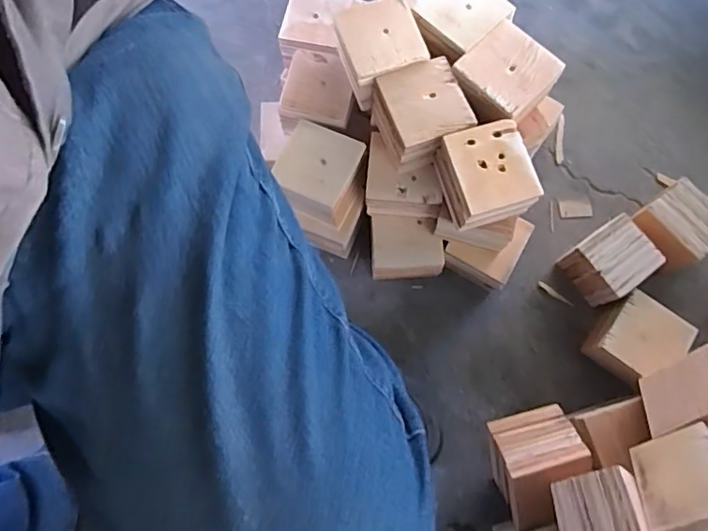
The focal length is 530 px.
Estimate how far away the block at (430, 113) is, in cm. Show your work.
Endpoints: (383, 74), (428, 161)
Real span ≈ 11.2 cm
Apparent span = √((428 − 383)² + (161 − 74)²) = 98 px
Depth = focal length × real span / apparent span = 530 × 11.2 / 98 = 60.6 cm
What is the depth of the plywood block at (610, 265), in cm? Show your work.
Endpoints: (578, 291), (645, 234)
Real span ≈ 11.6 cm
Apparent span = √((645 − 578)² + (291 − 234)²) = 88 px
Depth = focal length × real span / apparent span = 530 × 11.6 / 88 = 69.9 cm
